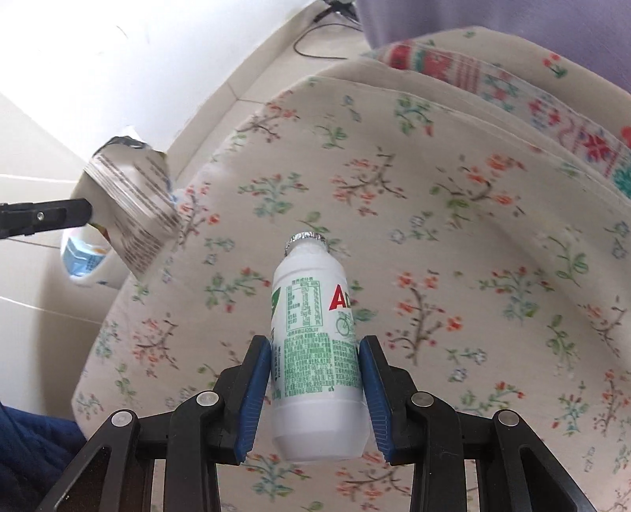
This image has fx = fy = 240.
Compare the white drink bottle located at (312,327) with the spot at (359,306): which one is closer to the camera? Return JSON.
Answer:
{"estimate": "white drink bottle located at (312,327)"}
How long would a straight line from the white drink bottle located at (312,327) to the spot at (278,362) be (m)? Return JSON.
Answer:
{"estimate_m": 0.022}
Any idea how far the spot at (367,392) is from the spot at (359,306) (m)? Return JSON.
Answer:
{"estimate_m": 0.104}
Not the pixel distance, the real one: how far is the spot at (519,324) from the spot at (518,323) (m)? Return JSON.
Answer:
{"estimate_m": 0.002}
